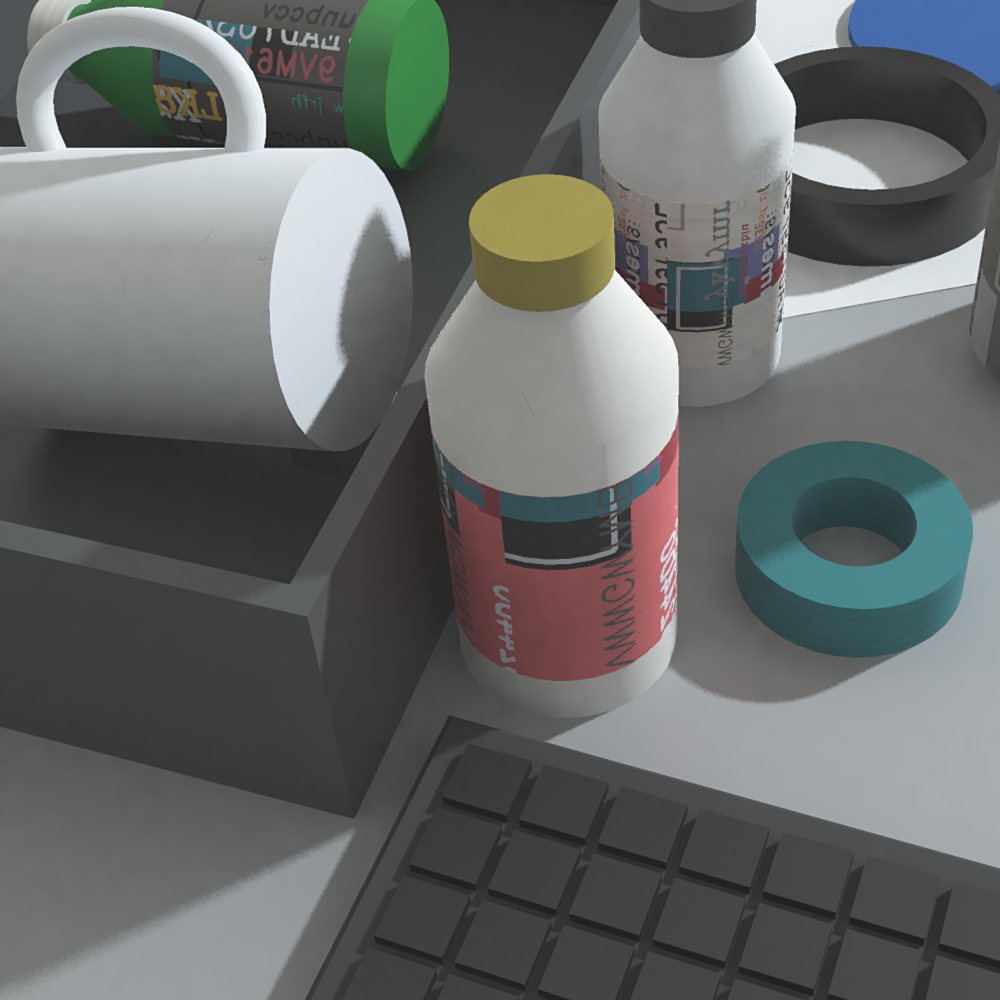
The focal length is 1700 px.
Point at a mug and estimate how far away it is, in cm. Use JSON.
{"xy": [195, 268], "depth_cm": 42.0}
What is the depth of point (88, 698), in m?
0.412
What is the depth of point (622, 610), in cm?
40.3
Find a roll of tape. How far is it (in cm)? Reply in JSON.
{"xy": [852, 595], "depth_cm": 42.4}
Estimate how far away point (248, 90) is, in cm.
43.8
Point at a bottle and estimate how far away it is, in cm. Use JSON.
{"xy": [703, 189], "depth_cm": 44.8}
